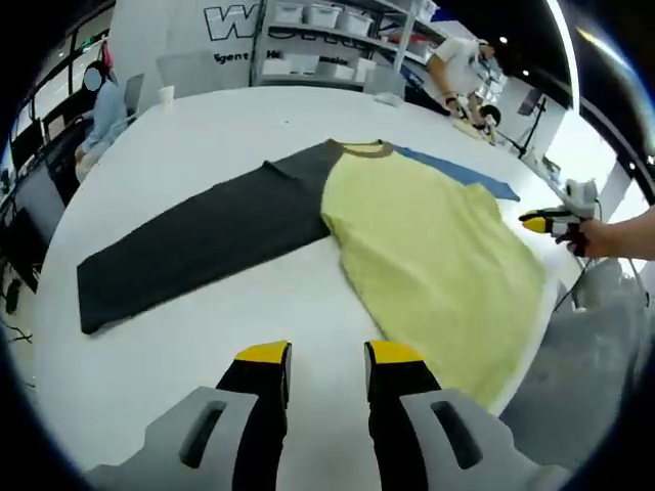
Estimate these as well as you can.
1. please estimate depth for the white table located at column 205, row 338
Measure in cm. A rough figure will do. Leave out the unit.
12
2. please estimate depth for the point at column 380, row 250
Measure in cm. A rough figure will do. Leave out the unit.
20
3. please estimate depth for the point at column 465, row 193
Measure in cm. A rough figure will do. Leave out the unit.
33
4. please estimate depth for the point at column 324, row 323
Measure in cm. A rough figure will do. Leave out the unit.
15
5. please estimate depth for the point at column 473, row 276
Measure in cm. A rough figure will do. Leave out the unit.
21
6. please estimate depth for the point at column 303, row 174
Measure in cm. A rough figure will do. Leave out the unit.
27
